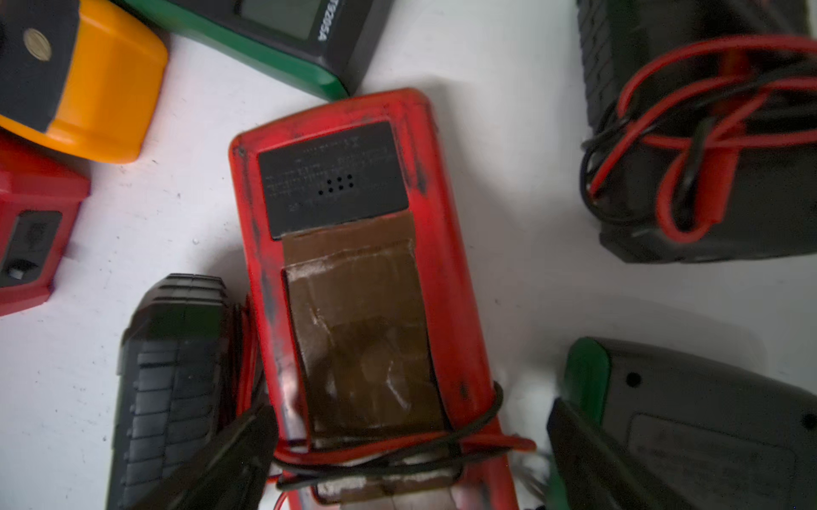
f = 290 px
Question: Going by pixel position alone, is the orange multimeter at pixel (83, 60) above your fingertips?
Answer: yes

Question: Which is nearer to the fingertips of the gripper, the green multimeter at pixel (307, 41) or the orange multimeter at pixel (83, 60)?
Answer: the green multimeter

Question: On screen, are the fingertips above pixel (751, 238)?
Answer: no

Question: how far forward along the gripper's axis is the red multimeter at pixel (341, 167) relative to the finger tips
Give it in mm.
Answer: 47 mm

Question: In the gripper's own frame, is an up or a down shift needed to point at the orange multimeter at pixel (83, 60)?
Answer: up

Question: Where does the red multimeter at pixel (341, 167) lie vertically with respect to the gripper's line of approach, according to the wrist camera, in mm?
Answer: up 67 mm

